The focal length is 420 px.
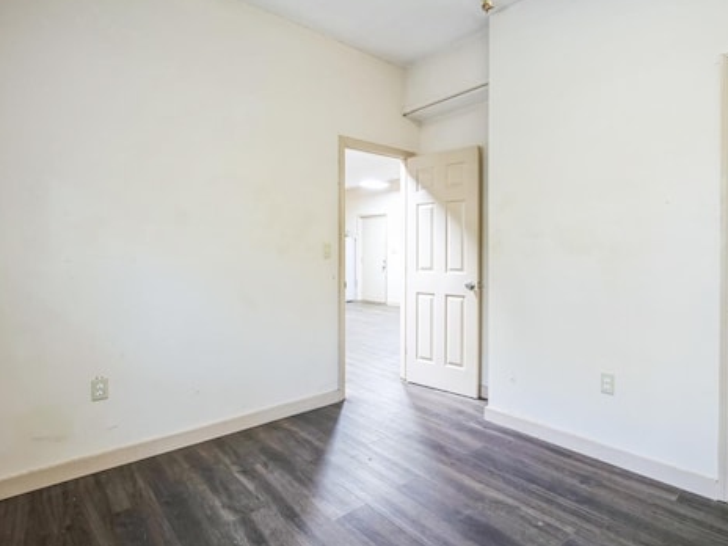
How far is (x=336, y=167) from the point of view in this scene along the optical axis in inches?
132

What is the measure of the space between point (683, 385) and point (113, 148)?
328cm

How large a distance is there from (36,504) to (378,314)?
6.22 meters

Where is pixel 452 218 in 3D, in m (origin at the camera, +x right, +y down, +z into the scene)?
(0.76, -0.46, 3.47)

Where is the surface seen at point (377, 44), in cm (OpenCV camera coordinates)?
(12, -185, 334)

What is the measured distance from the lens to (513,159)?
271 centimetres

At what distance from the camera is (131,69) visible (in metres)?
2.47

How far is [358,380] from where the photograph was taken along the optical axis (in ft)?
13.0

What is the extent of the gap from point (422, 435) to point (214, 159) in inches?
88.3

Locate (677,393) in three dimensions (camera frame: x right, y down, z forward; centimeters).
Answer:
(161, 61, 202)

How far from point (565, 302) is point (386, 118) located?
2208 millimetres

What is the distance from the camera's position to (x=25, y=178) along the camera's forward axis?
2.22 m

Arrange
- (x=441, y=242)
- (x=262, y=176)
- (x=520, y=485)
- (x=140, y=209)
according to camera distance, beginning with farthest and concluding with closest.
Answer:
(x=441, y=242)
(x=262, y=176)
(x=140, y=209)
(x=520, y=485)

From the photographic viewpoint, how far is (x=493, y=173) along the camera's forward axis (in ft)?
9.32

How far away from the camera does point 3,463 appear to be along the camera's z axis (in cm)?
222

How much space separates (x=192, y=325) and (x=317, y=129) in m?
1.68

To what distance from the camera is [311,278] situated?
3248mm

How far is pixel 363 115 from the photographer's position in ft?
11.5

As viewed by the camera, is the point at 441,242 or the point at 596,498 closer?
the point at 596,498

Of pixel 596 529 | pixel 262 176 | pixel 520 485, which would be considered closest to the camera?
pixel 596 529

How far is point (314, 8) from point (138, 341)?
243cm

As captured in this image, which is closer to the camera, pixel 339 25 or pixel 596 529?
pixel 596 529

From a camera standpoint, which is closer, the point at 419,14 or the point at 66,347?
the point at 66,347
